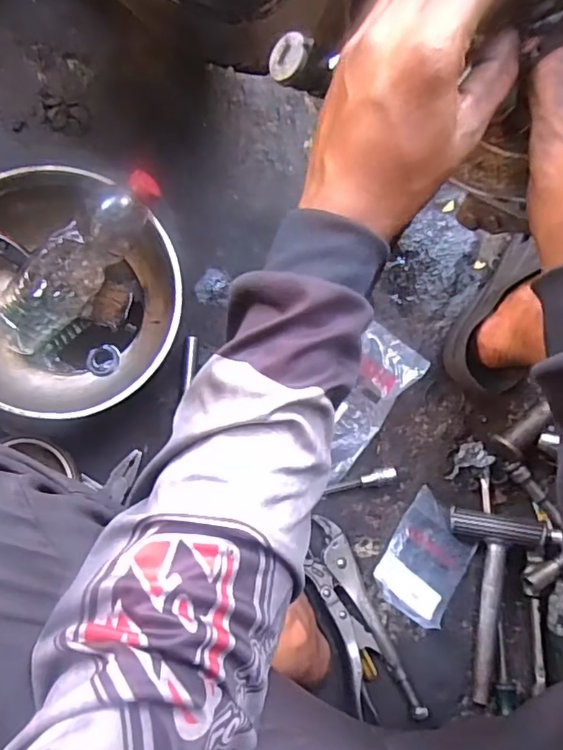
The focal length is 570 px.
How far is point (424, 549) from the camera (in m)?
0.655
